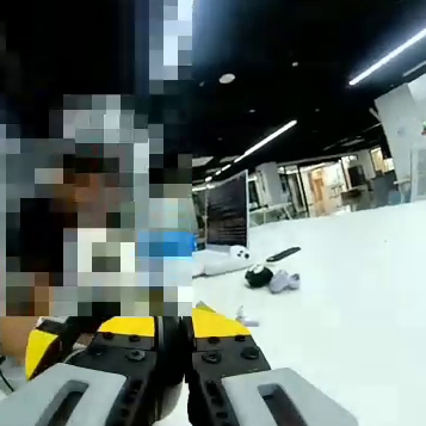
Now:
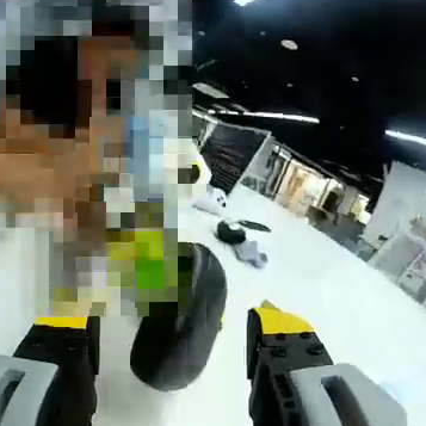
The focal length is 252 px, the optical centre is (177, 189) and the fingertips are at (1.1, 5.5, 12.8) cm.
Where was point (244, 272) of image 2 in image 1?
[282, 302]
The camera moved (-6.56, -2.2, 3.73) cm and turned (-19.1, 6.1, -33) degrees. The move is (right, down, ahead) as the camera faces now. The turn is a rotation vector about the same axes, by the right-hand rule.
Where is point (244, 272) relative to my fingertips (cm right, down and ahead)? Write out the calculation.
Same point in image 1: (282, 302)
Lens distortion: noticeable, but triangulation still works here
Corrected for the turn = (282, 302) rotated by (19.1, -6.1, 33) degrees = (198, 240)
Parallax in x = 198 − 244 = -46 px
Pixels from centre = 198 − 177 = 21 px
Depth = (focal length × move right − pixels from centre × move ahead) / parallax = (252 × (-6.56) − 21 × 3.73) / (-46) = (-1653.12 − 78.33) / (-46) = -1731.45 / (-46) = 37.6 cm
Right of the camera ≈ 10.6 cm
Down from the camera ≈ 13.2 cm
From the fingertips = (right, down, depth) − fingertips = (10.6, 13.2, 37.6) − (1.1, 5.5, 12.8) = (9.5, 7.7, 24.8) cm
If I closed now, would that point be between the fingertips? no
